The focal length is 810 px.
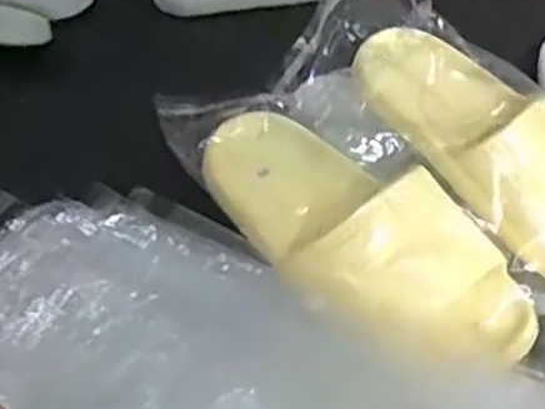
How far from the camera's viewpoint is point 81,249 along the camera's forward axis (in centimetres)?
57.1

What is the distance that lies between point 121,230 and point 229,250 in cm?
7.5

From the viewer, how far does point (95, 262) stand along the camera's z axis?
0.563 meters

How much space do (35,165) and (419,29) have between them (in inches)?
18.07

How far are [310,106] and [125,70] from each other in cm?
38.2

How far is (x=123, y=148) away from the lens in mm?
966

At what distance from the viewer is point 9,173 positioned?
0.871 m

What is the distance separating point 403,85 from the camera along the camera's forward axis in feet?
1.933

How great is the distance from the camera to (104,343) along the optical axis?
1.770 ft

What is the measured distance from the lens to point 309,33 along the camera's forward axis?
609 millimetres

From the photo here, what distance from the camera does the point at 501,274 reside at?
0.507 metres

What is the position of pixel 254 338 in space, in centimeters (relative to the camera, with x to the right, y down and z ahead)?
(-1.0, 8.3, 51.6)

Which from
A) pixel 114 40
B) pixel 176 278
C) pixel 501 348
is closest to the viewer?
pixel 501 348

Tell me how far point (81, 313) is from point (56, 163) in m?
0.389

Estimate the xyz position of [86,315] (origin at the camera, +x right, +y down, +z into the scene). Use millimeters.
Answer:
(-115, 70, 548)

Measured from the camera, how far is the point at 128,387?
0.516 m

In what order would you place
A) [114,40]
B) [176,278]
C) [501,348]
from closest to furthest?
[501,348]
[176,278]
[114,40]

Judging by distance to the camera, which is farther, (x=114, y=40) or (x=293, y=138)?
(x=114, y=40)

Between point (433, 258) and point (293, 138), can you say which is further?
point (293, 138)

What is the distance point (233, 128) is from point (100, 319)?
15.9 centimetres

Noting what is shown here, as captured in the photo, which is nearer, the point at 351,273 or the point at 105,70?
the point at 351,273

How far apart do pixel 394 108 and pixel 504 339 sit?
18.3 centimetres

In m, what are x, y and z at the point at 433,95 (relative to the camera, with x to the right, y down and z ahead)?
(0.120, -0.082, 0.592)
